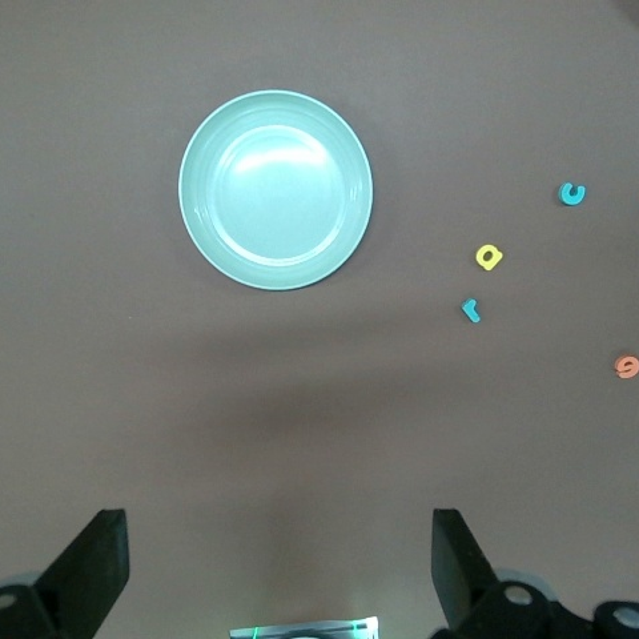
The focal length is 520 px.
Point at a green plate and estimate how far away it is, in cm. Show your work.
Location: (276, 176)
Edges: (275, 91), (275, 289)
Apparent size = 289 - 91 = 198 px
Actual size ≈ 19.7 cm
Depth = focal length × actual size / apparent size = 520 × 19.7 / 198 = 51.7 cm
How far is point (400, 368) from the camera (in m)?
0.590
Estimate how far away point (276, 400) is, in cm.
59.8
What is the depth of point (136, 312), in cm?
57.4
